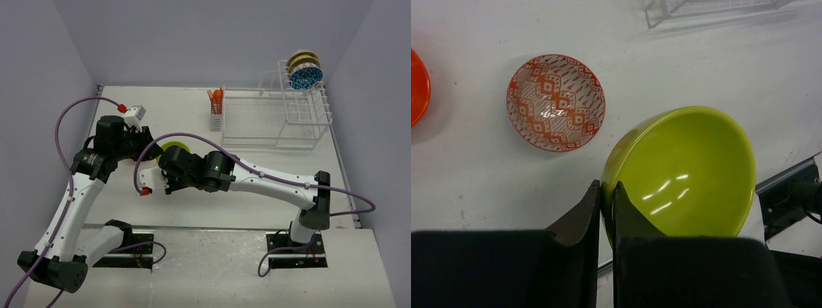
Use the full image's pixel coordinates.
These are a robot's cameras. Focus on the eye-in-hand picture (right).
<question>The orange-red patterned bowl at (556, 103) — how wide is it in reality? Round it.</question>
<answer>5 inches, roughly.</answer>
